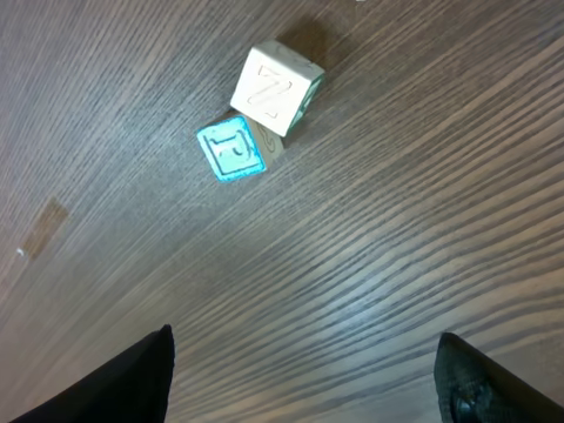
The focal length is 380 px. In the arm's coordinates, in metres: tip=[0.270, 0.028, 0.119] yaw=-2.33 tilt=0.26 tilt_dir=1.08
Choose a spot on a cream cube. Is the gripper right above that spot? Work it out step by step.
Cream cube: pixel (280, 81)
Spot straight below the gripper: (365, 163)
Gap right in the image ≈ -0.037 m
Gap up in the image ≈ 0.046 m
Image right, in the arm's axes = (cos(yaw), sin(yaw)) = (cos(-2.33), sin(-2.33)) = (-0.688, -0.725)
Image up, in the arm's axes = (-sin(yaw), cos(yaw)) = (0.725, -0.688)
Move = gap right × image right + gap up × image up = -0.037 × (-0.688, -0.725) + 0.046 × (0.725, -0.688) = (0.059, -0.005) m
Goal = tip + move = (0.270, 0.028) + (0.059, -0.005) = (0.329, 0.023) m
Length of the move = √(0.059² + (-0.005)²) = 0.059 m
Lined up (within 0.02 m)? 0.059 ≥ 0.02, so no
